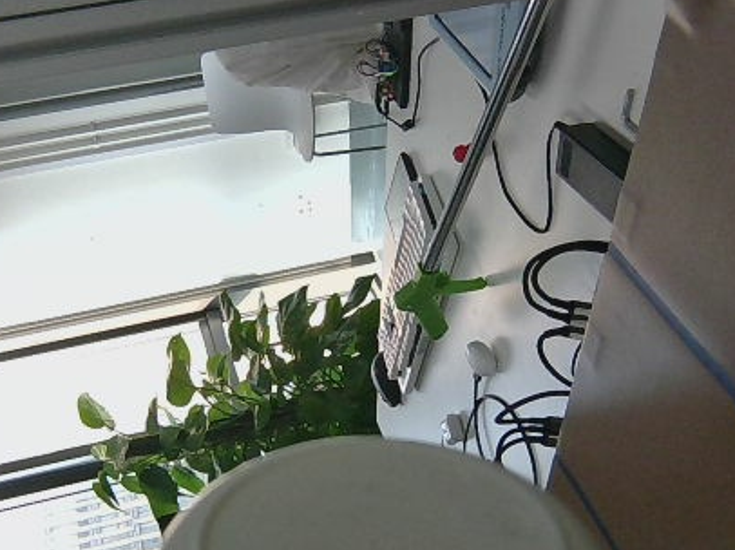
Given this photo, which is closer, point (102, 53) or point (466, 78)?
point (102, 53)

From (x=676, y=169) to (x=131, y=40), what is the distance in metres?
0.34

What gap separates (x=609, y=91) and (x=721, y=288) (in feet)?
0.87

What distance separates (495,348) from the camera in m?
1.08

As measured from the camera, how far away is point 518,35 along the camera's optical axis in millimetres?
744

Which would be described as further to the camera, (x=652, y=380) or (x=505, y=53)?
(x=505, y=53)

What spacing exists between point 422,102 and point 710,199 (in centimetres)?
66.8

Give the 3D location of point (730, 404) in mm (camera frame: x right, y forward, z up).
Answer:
(221, 531, -80)

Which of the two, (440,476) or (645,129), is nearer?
(440,476)

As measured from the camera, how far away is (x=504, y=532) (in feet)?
0.37

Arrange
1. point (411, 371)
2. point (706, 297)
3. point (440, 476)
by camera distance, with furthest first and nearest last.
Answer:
point (411, 371) > point (706, 297) > point (440, 476)

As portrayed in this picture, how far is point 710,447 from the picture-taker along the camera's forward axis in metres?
0.56

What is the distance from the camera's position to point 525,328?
0.98 metres

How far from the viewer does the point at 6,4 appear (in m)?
0.36

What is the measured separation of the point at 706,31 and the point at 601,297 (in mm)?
224

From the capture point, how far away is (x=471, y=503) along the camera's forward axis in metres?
0.12

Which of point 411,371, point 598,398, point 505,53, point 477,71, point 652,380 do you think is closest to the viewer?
point 652,380

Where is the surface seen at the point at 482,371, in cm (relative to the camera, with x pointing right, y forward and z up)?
(14.7, 109.5, -12.5)

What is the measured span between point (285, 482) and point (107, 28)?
31.7cm

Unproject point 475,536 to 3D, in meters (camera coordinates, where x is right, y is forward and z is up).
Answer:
(0.014, 0.112, -0.035)

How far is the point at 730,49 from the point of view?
47.4cm

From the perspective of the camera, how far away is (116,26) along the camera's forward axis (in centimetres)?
38.5

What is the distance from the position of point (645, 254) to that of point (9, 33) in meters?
0.42
